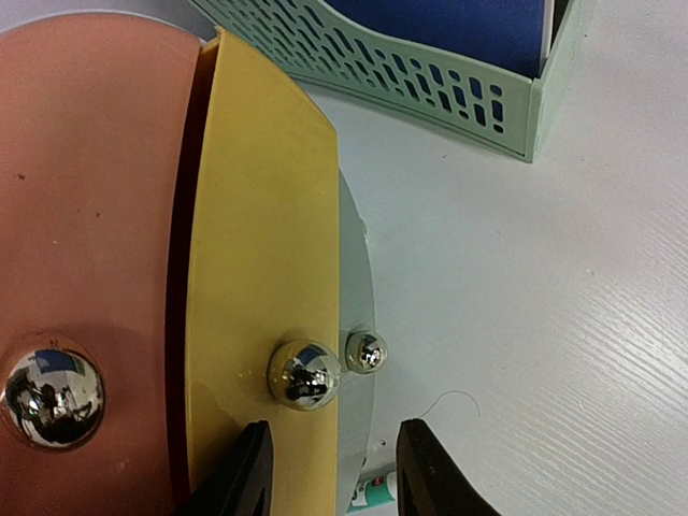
Prompt: Please report the distance between the lens and pixel <500, 66>. Tell me briefly.
Response: It's 158 mm away.

Prompt: Please report how much more distance separates the camera from pixel <415, 355> than from pixel <266, 366>. Tell me briefly.
Response: By about 124 mm.

Prompt: What is the distance between the camera and pixel <269, 171>? Tell me briefly.
Response: Roughly 115 mm.

Prompt: From this vantage point, how far off is pixel <403, 19>? Tell me briefly.
Response: The camera is 173 mm from pixel <403, 19>.

Prompt: What's the z-distance of pixel <581, 269> from the camera? Tell me briefly.
Response: Looks like 190 mm.

Prompt: I'd like the distance from the camera to pixel <199, 132>. Tell me briefly.
Response: The depth is 97 mm.

